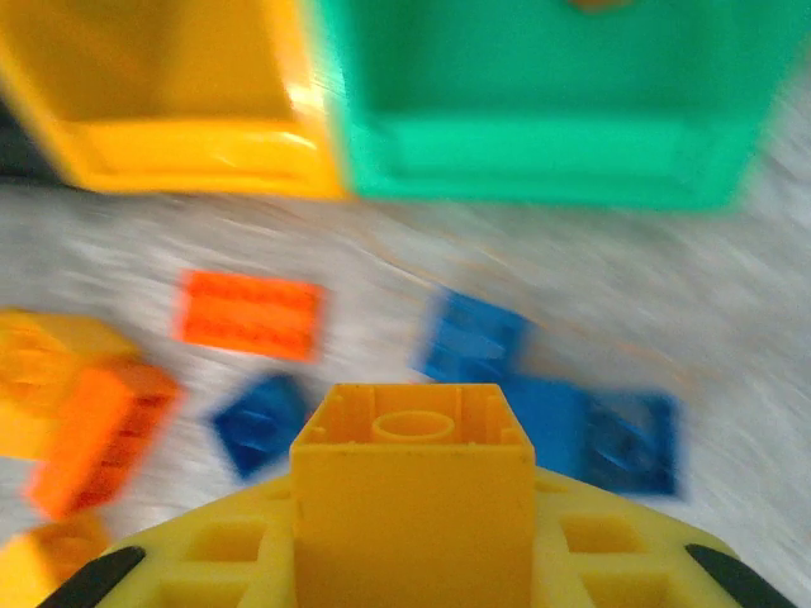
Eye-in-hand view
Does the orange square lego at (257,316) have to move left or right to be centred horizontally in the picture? right
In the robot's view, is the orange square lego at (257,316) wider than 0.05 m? No
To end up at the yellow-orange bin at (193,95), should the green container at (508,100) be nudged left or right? left
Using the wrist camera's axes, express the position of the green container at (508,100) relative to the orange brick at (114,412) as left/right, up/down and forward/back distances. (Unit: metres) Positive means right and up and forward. [0.153, 0.120, -0.004]
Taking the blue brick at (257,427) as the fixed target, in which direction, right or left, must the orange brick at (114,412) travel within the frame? right
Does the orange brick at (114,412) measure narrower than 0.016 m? No
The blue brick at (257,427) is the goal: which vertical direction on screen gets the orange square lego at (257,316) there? down
